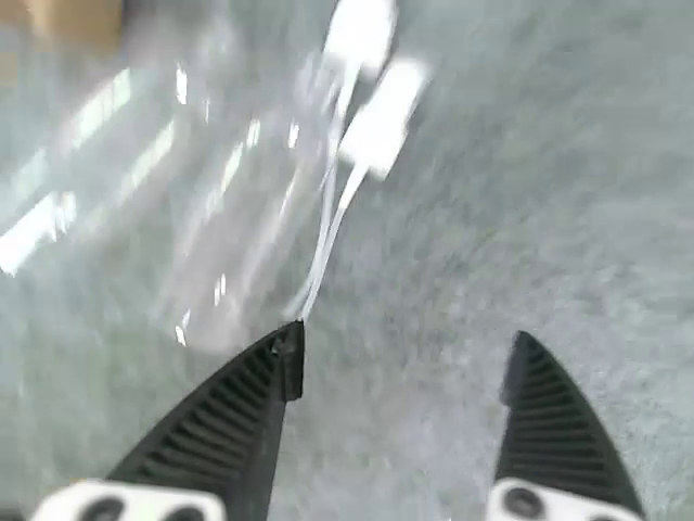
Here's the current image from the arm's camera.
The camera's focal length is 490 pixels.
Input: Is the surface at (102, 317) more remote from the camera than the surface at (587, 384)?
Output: no
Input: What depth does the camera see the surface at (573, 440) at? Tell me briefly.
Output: Maybe 8.9 centimeters.
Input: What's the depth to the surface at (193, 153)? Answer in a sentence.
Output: It's about 19.6 centimeters away.
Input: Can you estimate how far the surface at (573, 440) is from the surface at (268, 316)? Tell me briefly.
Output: Around 15.4 centimeters.
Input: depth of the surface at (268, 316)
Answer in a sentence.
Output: It's roughly 22.1 centimeters from the lens.
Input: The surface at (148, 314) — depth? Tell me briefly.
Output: Close to 21.5 centimeters.
